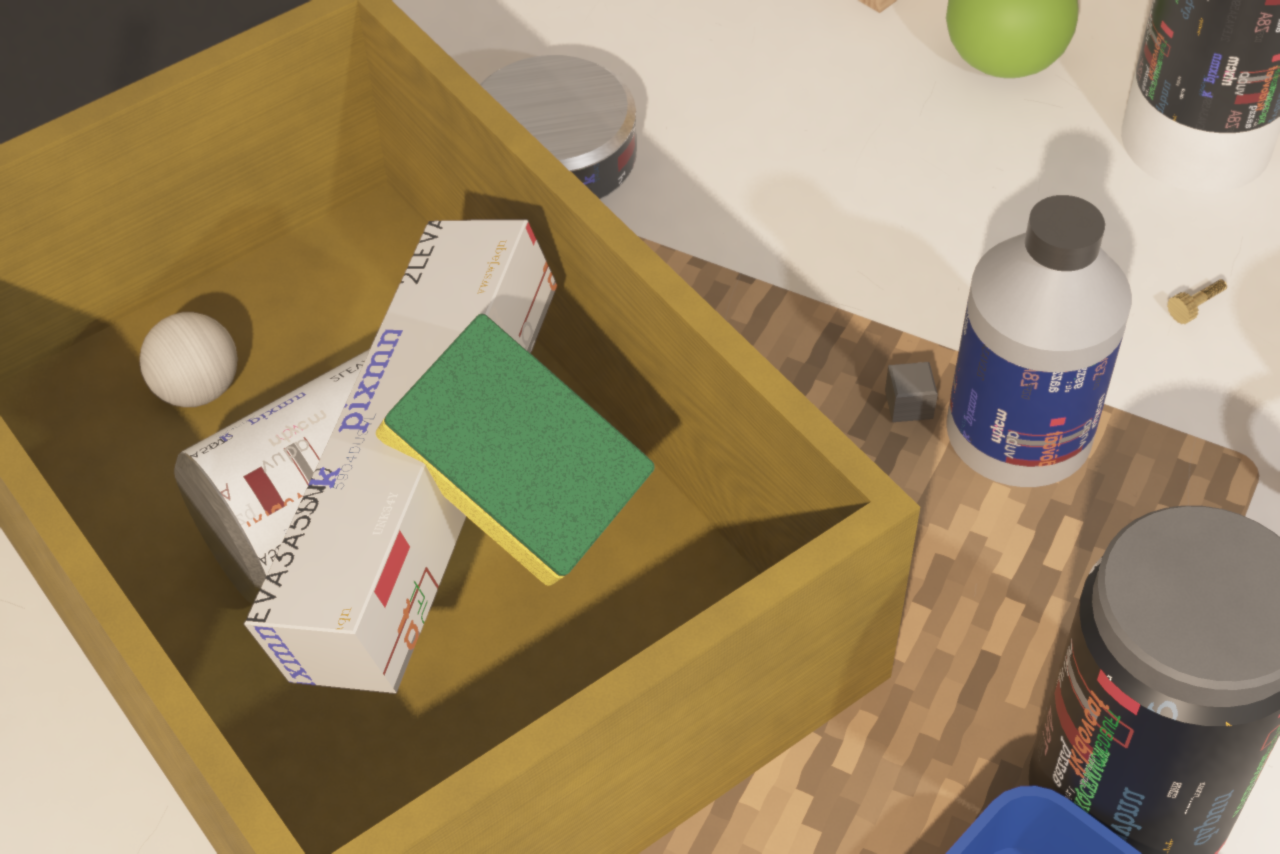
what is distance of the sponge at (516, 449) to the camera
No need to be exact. ~71 centimeters
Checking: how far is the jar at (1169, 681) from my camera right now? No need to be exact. ~62 centimeters
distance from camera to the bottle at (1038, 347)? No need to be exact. ~77 centimeters
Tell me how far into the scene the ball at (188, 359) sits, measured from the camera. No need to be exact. ~85 centimeters
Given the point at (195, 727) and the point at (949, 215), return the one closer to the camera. The point at (195, 727)
